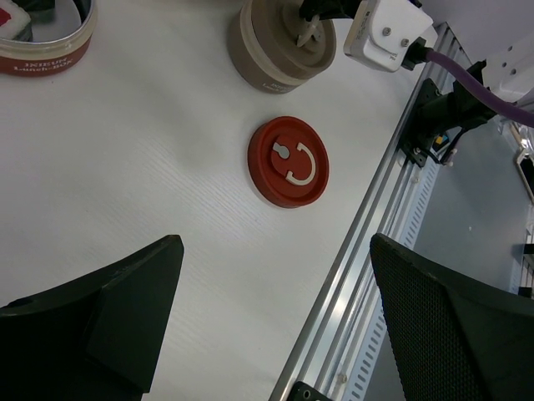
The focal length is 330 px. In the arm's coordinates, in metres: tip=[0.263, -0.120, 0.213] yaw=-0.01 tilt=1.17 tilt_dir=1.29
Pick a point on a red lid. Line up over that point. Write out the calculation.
Red lid: at (288, 158)
Where the gripper would land: (164, 259)
Offset right in the picture: about 0.138 m
Offset up in the picture: about 0.125 m
Picture right, in the arm's axes = (cos(yaw), sin(yaw)) = (cos(-0.01), sin(-0.01)) = (1.000, -0.010)
Picture up, in the arm's axes = (-sin(yaw), cos(yaw)) = (0.010, 1.000)
Move = offset right * picture right + offset up * picture up = 0.138 * (1.000, -0.010) + 0.125 * (0.010, 1.000) = (0.139, 0.124) m
Target = tip + move = (0.263, -0.120) + (0.139, 0.124) = (0.402, 0.004) m
Length of the move = sqrt(0.139^2 + 0.124^2) = 0.186 m
Lined up already (within 0.02 m)? 0.186 >= 0.02, so no
